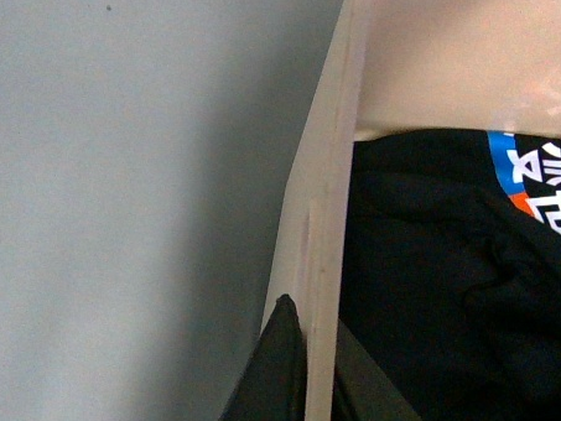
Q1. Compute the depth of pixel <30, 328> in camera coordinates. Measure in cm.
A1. 27.0 centimetres

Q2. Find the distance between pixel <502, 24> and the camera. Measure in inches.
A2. 7.7 inches

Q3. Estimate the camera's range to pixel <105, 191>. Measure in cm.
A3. 28.2 centimetres

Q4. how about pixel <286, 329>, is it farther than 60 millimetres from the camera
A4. Yep

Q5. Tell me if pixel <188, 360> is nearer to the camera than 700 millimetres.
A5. Yep

